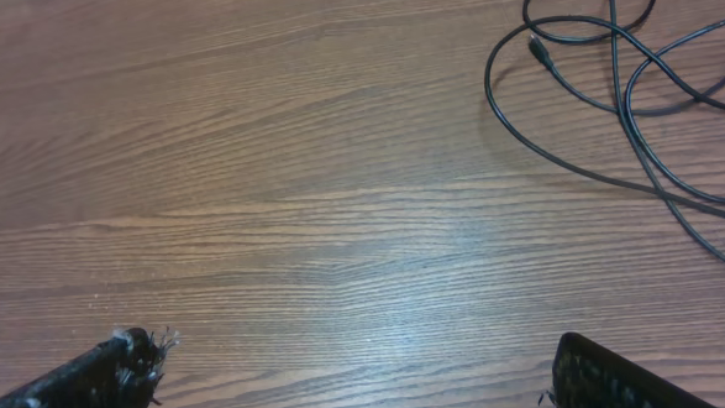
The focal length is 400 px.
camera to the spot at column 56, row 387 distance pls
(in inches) 2.5 inches from the camera.
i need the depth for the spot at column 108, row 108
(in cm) Looks like 49.9 centimetres.
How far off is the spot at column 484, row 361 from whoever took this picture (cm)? Around 32.3 centimetres.
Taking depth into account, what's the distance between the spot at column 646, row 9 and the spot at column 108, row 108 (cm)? It comes to 62.1 centimetres.
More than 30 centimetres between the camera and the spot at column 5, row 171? Yes
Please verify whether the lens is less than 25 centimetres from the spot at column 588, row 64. No
